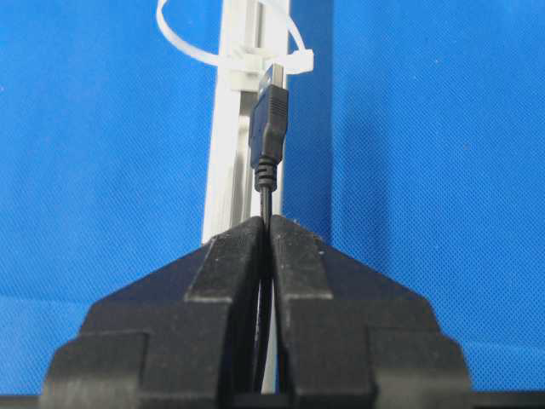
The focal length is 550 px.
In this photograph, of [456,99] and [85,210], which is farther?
[456,99]

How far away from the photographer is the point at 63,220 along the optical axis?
9.19 inches

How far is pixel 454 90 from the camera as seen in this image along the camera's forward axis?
25.9 cm

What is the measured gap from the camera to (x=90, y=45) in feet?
0.871

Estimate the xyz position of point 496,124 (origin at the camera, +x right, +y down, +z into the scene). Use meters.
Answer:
(0.104, -0.040, 0.254)

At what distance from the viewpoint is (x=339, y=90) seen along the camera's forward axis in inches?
10.16

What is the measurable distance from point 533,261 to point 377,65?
0.370 feet

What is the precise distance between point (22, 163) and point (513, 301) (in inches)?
8.52

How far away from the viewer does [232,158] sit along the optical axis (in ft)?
0.710

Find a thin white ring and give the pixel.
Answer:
[178,40]

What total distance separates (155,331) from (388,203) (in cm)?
17.4

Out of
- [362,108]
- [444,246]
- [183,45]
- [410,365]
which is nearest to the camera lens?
[410,365]

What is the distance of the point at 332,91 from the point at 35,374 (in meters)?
0.174

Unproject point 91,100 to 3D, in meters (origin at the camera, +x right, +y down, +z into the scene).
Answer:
(-0.082, -0.052, 0.255)

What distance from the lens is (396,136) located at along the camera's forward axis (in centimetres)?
25.1

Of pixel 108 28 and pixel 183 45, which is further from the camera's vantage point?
pixel 108 28

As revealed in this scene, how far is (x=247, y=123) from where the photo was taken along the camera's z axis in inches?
8.83

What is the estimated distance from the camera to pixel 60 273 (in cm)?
22.5
